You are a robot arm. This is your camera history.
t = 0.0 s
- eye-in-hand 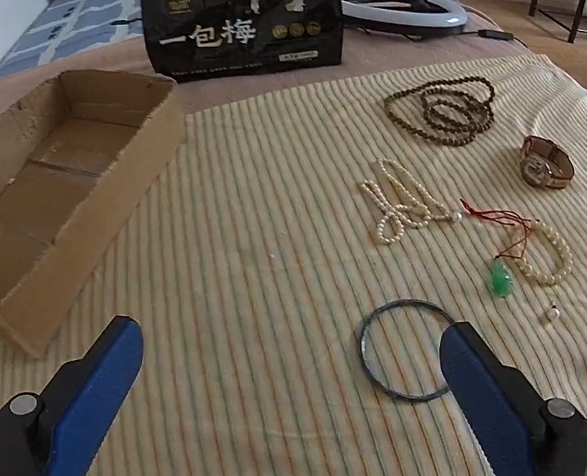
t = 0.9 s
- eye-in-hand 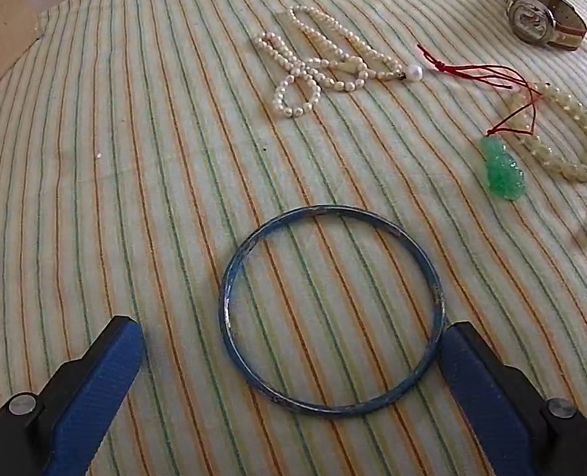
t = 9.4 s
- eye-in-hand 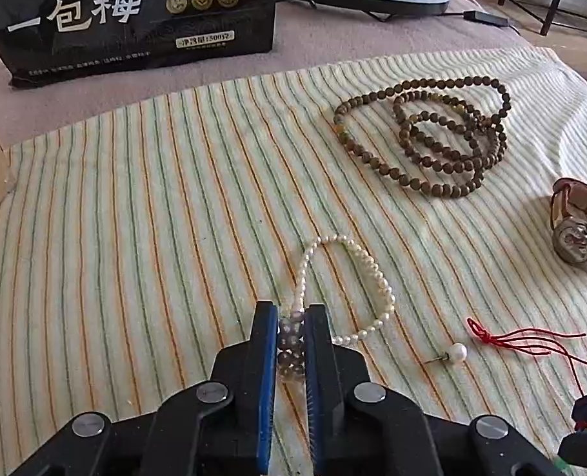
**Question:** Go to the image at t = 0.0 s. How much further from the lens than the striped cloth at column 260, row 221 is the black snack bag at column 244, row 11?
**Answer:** 10.8 cm

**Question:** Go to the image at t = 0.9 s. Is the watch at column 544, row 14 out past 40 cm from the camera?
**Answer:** no

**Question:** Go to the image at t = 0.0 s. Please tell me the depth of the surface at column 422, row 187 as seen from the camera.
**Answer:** 31.9 cm

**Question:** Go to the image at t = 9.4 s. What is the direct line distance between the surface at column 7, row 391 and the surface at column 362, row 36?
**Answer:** 38.1 cm

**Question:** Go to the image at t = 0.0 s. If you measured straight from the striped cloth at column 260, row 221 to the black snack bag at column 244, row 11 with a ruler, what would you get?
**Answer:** 27.3 cm

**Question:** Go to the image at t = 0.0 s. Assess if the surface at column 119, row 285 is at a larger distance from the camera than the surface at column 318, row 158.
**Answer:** no

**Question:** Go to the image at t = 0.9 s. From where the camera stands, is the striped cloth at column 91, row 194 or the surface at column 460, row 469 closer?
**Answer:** the surface at column 460, row 469

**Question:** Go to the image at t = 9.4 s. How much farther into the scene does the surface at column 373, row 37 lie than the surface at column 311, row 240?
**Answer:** 14.9 cm

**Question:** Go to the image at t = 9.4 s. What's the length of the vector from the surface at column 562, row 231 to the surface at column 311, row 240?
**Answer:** 14.9 cm

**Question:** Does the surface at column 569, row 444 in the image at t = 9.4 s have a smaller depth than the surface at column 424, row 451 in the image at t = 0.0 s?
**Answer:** yes

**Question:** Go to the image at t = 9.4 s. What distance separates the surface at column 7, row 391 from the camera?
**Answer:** 12.8 cm

